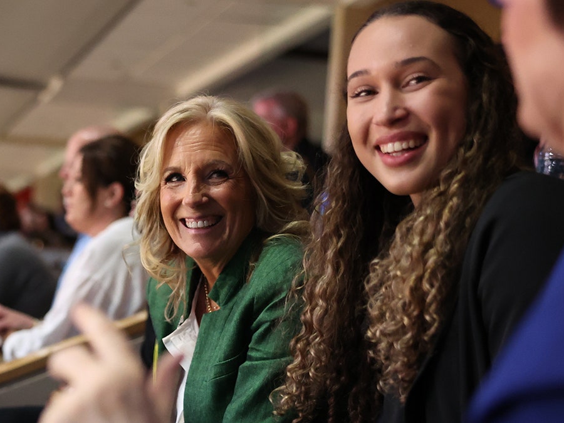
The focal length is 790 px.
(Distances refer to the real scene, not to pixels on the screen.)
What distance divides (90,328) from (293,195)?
1.37 meters

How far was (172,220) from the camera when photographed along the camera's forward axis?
80.6 inches

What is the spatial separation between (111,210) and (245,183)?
5.25 ft

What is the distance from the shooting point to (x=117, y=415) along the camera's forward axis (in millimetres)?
664

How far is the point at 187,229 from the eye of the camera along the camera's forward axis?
201 cm

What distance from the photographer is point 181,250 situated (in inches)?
85.7

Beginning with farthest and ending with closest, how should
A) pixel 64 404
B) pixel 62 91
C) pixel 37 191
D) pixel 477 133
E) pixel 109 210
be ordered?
pixel 37 191 → pixel 62 91 → pixel 109 210 → pixel 477 133 → pixel 64 404

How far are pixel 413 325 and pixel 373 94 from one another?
1.42ft

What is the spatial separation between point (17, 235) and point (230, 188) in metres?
2.72

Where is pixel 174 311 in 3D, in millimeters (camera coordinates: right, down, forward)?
(-284, 263, 2095)

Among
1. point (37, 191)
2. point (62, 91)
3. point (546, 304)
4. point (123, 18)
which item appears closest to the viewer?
point (546, 304)

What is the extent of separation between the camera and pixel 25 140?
604 inches

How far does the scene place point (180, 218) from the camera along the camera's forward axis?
2034 mm

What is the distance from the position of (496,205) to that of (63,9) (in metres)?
7.03

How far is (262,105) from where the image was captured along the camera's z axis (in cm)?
430

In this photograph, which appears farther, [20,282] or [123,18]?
[123,18]

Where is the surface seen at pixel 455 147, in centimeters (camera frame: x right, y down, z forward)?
(29, -11, 132)

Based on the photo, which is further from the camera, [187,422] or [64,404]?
[187,422]

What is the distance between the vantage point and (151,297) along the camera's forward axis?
7.40 ft

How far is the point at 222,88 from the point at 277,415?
28.4 ft

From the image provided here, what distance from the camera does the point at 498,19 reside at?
3.75m

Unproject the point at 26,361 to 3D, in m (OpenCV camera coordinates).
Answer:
(-0.92, 0.54, 2.86)

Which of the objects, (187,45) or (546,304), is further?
(187,45)
